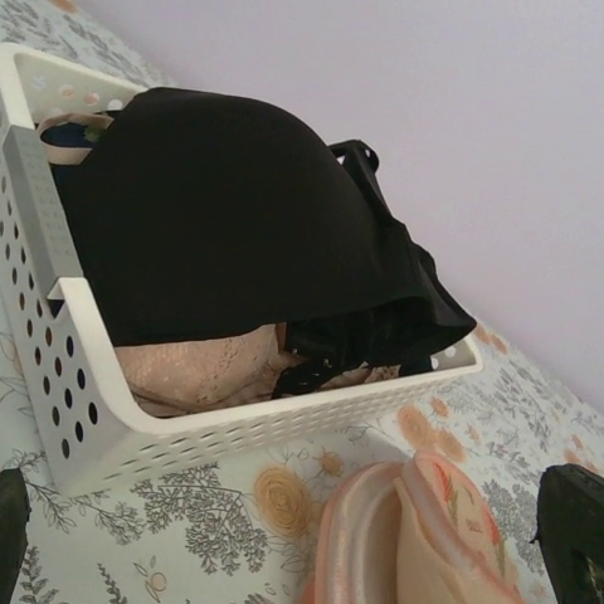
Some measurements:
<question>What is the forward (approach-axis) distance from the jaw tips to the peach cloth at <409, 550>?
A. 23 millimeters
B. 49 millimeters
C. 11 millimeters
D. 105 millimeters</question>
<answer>D</answer>
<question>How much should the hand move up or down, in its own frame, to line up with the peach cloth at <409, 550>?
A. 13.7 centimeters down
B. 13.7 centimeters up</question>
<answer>A</answer>
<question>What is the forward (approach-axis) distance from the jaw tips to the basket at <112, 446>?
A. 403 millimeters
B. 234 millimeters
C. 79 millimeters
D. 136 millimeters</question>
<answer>C</answer>
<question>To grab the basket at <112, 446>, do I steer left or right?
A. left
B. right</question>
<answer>A</answer>
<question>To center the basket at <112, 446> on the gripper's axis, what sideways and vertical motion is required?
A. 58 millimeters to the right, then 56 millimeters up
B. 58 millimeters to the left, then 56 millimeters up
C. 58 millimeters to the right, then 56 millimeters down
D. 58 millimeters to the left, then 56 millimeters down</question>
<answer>D</answer>
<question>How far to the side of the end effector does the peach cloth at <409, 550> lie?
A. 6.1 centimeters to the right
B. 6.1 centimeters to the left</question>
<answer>A</answer>
